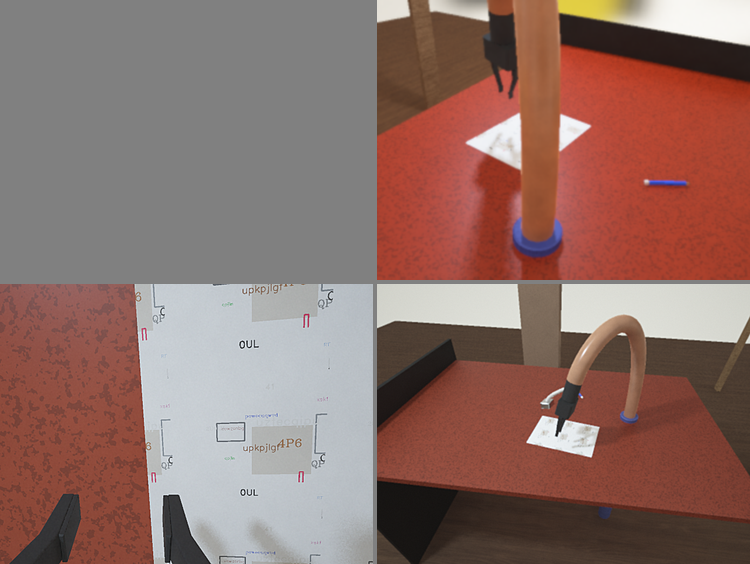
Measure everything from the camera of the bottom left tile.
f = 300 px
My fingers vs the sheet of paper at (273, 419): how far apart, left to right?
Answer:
right 8.8 cm
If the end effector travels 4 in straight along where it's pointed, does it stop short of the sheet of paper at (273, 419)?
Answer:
no
